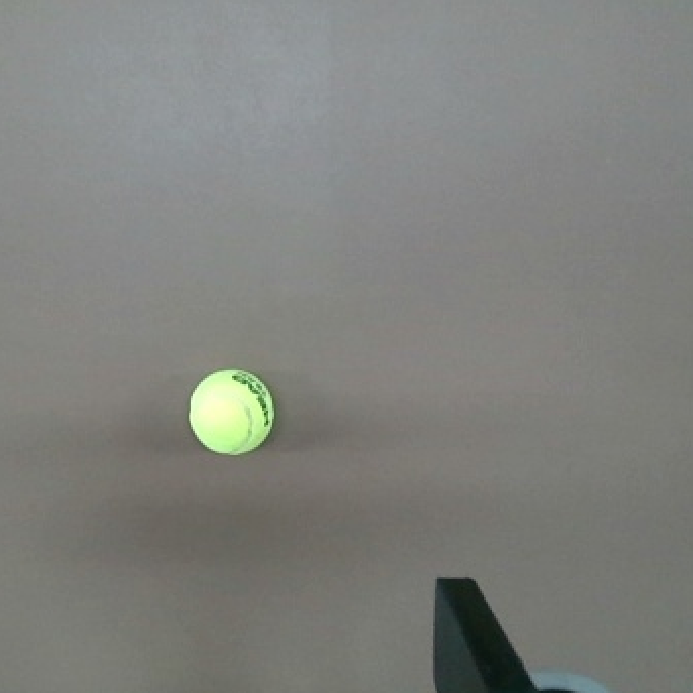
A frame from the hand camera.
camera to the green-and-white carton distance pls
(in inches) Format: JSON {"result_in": null}
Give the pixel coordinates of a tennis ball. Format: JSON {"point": [230, 409]}
